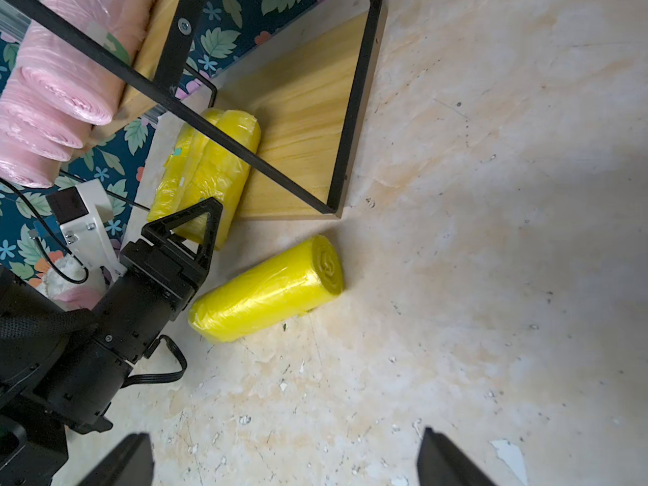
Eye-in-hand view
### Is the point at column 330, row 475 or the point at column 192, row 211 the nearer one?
The point at column 330, row 475.

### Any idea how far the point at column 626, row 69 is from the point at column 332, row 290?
Around 200 mm.

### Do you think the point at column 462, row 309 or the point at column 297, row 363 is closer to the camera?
The point at column 462, row 309.

